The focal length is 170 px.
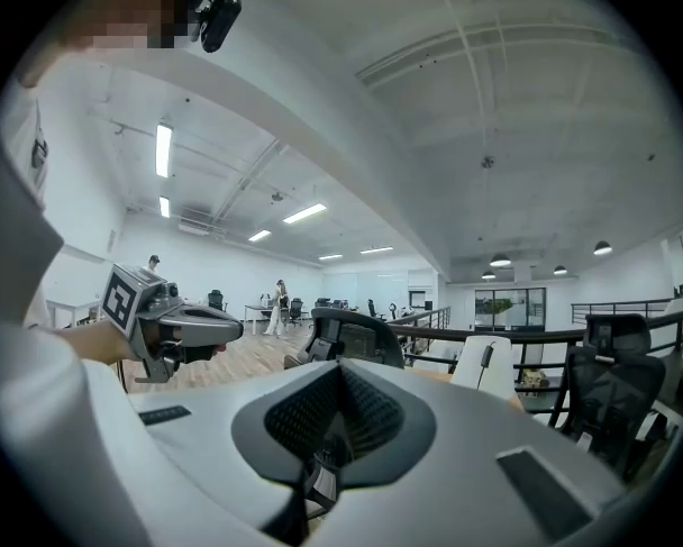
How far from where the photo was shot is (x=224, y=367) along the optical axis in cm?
203.3

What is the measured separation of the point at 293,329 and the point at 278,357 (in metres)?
2.552

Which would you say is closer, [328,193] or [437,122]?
[437,122]

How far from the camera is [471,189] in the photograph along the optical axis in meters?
2.576

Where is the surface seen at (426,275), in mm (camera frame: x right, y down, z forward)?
(2867, 82, 5374)

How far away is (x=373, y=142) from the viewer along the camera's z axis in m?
1.322

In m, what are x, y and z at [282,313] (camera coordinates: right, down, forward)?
(-1.805, 1.242, 4.976)

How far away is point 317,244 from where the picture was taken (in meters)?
6.359

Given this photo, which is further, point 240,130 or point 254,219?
point 254,219

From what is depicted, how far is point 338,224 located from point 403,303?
322.7cm

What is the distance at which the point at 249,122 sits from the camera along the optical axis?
160.4 centimetres

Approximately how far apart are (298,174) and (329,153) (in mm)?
2273

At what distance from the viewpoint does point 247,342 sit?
3448mm

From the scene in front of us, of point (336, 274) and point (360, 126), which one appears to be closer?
point (360, 126)

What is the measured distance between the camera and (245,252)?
5.681m

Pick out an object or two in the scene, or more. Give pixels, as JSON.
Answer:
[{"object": "chair", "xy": [361, 337]}]

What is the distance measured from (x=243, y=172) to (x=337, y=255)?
164.53 inches

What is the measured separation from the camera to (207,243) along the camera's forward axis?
4.743 meters
